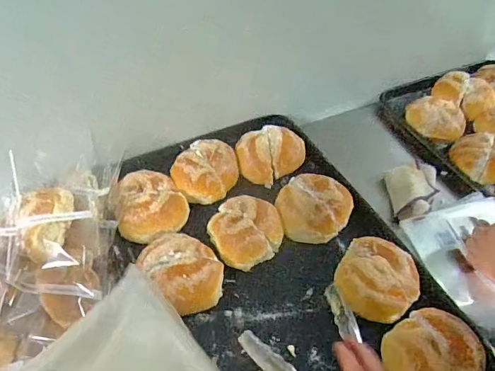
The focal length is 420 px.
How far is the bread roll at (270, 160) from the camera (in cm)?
79.1
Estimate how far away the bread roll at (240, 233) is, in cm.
68.1
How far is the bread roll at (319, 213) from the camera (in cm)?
71.1
